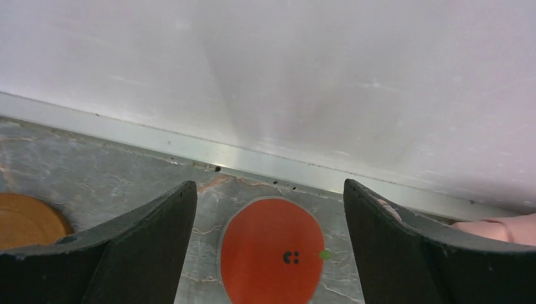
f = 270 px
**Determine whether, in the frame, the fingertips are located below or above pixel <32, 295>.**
Above

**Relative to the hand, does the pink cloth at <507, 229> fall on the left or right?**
Right

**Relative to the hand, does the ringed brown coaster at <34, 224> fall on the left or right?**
Left

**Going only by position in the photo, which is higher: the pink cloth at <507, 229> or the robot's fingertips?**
The robot's fingertips

